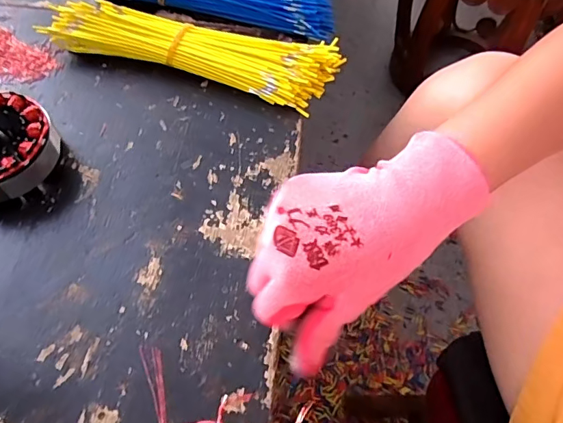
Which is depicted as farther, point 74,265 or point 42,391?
point 74,265

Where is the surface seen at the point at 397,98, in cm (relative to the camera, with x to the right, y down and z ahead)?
(30.0, -29.5, 119.9)

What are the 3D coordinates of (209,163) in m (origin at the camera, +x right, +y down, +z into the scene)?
(-0.059, -0.039, 0.369)

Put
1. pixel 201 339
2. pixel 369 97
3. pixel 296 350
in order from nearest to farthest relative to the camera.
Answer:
pixel 296 350, pixel 201 339, pixel 369 97

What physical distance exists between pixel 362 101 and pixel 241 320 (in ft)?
3.210

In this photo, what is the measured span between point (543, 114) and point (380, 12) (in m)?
1.175

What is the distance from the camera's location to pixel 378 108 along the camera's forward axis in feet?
3.852

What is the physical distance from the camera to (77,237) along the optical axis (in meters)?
0.333

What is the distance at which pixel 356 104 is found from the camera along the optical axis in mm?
1176

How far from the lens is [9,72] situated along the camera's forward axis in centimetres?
41.0

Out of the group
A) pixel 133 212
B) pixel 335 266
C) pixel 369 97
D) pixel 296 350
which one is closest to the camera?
pixel 335 266

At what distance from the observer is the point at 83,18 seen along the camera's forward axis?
1.339 ft

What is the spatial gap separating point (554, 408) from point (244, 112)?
34.2 centimetres

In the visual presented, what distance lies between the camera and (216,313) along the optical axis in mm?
307

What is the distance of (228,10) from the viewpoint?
17.62 inches

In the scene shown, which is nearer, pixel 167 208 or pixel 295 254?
pixel 295 254

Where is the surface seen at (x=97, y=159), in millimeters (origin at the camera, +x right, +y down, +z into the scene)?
(-152, -43, 371)

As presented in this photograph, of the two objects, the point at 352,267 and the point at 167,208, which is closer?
the point at 352,267

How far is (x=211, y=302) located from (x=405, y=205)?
0.147 meters

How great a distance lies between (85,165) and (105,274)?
101mm

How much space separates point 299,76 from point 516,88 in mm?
181

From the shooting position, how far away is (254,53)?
0.403 meters

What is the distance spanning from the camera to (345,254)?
233mm
